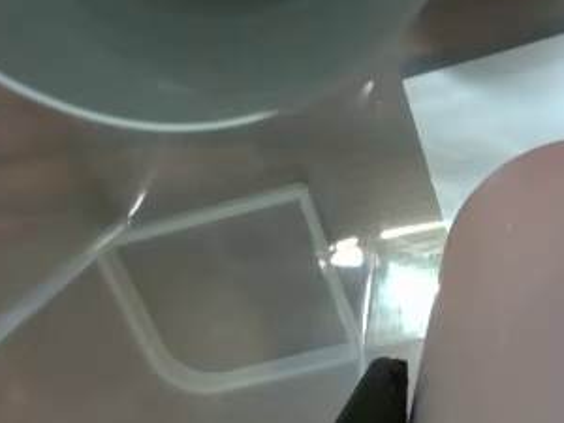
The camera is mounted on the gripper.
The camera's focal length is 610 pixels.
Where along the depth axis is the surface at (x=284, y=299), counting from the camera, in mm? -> Maybe 228 millimetres.
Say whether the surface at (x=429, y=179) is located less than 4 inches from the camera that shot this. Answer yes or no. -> No
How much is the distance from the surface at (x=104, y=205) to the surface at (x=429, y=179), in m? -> I'd say 0.111 metres.
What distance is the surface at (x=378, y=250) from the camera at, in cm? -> Looks like 21.3 centimetres.
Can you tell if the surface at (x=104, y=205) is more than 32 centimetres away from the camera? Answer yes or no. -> No
